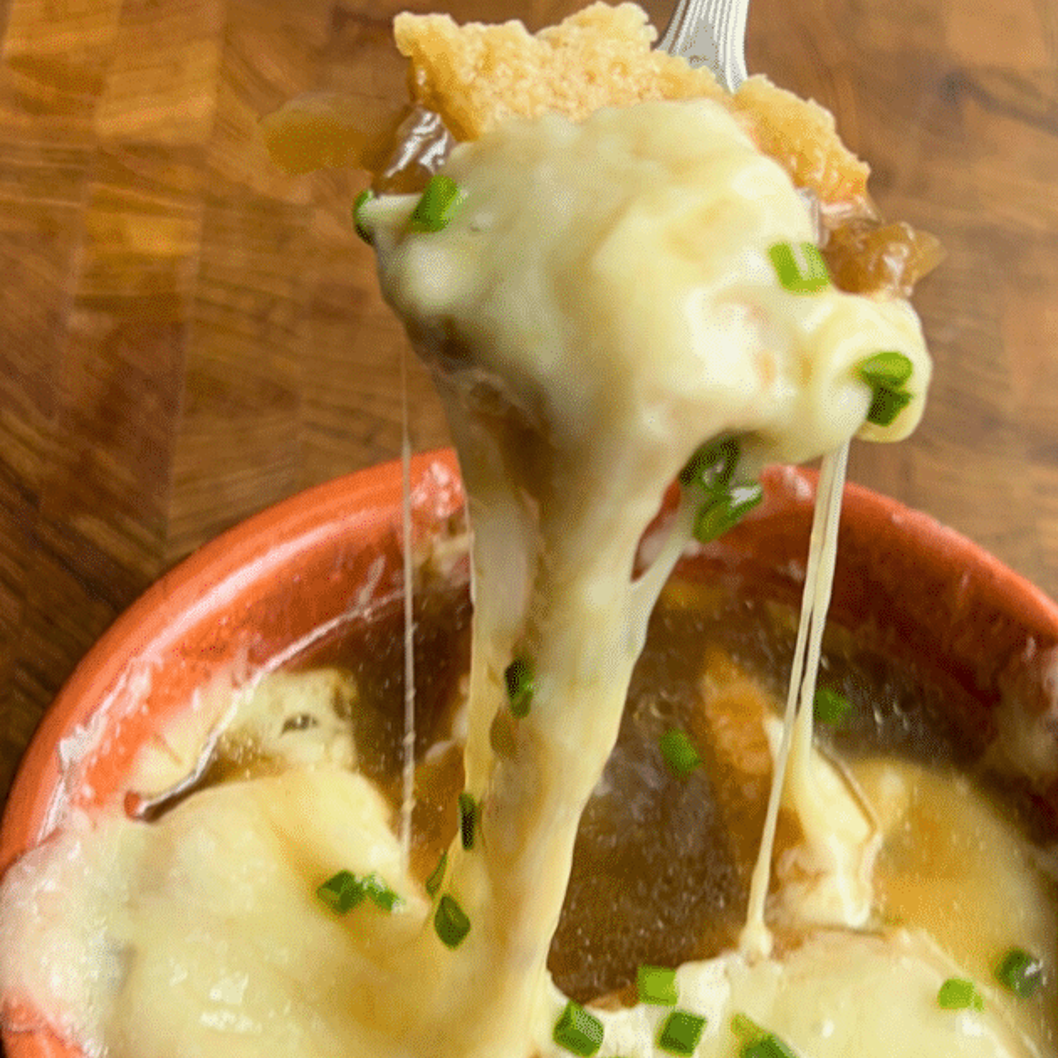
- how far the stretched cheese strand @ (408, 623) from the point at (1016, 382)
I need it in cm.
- 10.0 centimeters.
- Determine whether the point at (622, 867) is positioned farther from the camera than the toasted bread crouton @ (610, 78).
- Yes.
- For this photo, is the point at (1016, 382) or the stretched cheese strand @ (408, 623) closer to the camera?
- The stretched cheese strand @ (408, 623).
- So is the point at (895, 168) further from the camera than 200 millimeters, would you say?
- Yes.
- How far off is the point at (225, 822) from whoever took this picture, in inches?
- 8.3 inches.
